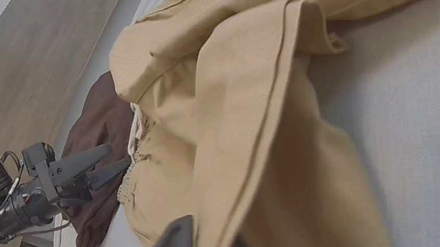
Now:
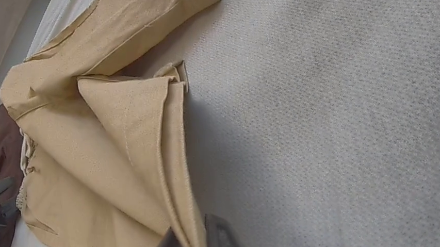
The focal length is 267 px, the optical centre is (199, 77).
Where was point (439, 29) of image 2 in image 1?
out of view
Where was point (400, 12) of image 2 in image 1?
out of view
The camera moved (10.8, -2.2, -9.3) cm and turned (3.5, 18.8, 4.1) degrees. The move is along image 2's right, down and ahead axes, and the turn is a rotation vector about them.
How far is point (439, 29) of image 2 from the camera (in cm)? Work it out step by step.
In image 1: out of view, so can't triangulate
Depth by eye ≈ 7.8 cm
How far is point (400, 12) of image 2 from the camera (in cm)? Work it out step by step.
In image 1: out of view, so can't triangulate
Depth by eye ≈ 9.2 cm
